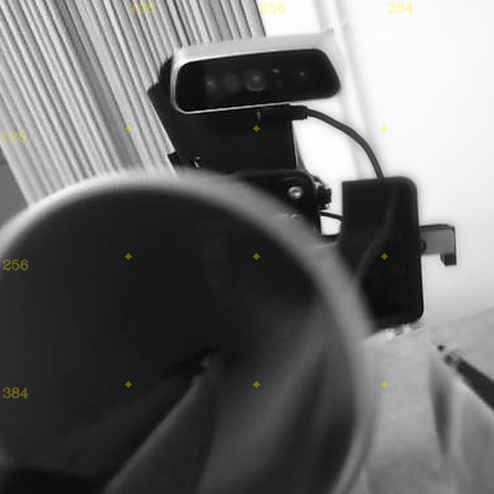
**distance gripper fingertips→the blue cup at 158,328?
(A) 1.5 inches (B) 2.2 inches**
B

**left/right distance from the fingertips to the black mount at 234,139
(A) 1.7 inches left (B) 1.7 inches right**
A

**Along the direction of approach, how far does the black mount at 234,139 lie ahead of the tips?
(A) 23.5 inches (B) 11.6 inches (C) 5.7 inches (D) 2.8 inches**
C

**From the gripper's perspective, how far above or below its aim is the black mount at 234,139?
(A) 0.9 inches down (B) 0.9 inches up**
B

